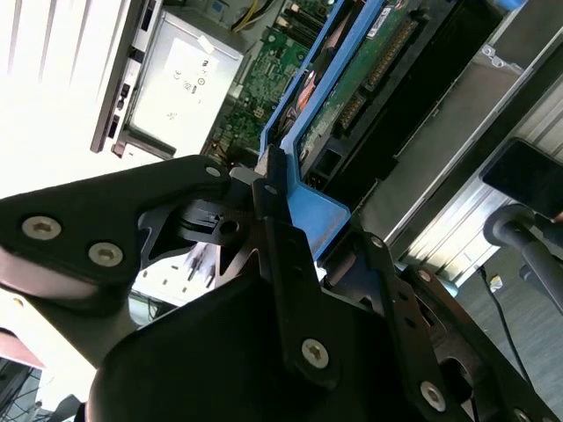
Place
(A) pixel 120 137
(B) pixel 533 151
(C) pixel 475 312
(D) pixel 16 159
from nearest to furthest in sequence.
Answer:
(A) pixel 120 137
(B) pixel 533 151
(D) pixel 16 159
(C) pixel 475 312

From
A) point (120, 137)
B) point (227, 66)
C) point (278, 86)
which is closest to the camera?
point (227, 66)

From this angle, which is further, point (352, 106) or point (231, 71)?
point (231, 71)

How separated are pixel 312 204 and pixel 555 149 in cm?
56.8

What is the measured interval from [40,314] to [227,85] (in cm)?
30.5

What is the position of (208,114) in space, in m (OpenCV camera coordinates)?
(-0.072, -0.094, 0.348)

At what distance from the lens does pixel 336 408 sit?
6.3 centimetres

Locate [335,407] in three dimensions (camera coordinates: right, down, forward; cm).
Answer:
(1.0, 3.6, 6.3)

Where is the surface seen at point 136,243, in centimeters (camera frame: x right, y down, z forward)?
(-3.0, 0.7, 7.3)

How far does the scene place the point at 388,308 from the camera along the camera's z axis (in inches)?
3.54

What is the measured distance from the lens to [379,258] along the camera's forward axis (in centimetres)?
11.5

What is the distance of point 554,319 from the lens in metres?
1.849

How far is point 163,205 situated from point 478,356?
93mm

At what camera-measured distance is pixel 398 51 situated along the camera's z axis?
116 mm

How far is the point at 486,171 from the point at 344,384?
0.555 m

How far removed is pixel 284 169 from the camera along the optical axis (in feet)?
0.472

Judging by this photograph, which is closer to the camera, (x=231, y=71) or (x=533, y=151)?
(x=231, y=71)

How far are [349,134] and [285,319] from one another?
0.083 metres

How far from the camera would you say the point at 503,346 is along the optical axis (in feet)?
6.445

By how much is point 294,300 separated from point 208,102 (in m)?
0.305

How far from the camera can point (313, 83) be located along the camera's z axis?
0.190 metres

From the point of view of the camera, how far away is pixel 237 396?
0.193 feet
